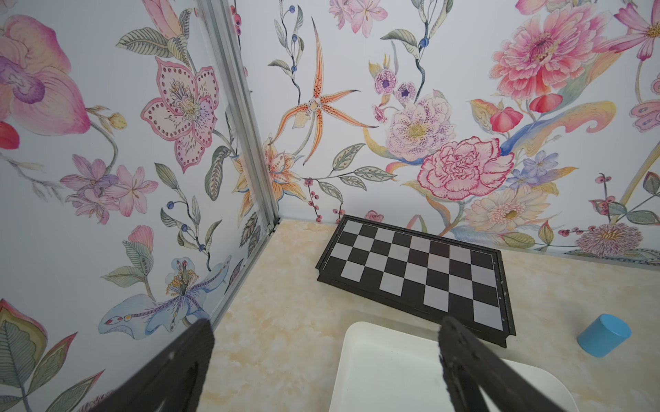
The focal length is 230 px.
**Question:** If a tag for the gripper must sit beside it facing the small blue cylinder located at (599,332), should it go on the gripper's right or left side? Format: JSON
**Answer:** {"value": "right"}

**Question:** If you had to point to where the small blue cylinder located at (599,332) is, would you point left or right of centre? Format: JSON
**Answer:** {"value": "right"}

